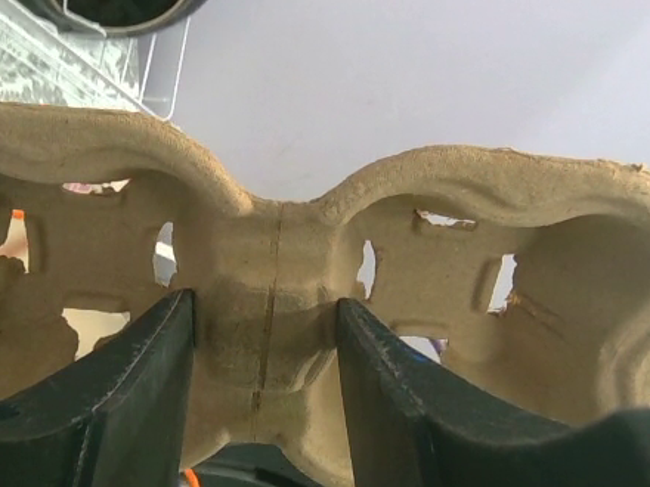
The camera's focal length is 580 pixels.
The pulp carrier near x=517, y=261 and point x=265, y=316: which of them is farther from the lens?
The pulp carrier near x=517, y=261 is farther.
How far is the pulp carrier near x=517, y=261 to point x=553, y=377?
Looks like 1.3 inches.
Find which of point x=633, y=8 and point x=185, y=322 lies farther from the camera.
Looks like point x=633, y=8.
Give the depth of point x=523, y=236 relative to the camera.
The camera is 6.5 inches from point x=523, y=236.
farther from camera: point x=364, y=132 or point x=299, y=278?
That would be point x=364, y=132.
